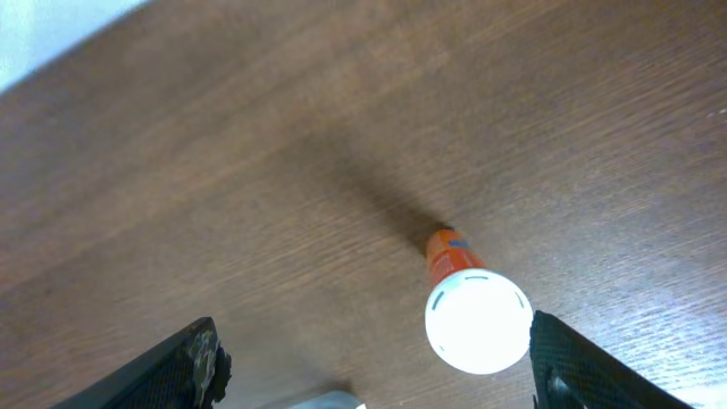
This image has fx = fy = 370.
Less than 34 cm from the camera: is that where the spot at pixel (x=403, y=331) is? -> yes
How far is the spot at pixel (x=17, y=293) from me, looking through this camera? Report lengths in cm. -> 31.6
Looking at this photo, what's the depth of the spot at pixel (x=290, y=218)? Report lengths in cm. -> 27.2
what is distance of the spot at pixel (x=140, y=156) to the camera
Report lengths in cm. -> 29.1
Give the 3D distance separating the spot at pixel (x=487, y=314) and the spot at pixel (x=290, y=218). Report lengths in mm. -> 180
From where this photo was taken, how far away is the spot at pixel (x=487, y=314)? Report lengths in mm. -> 120
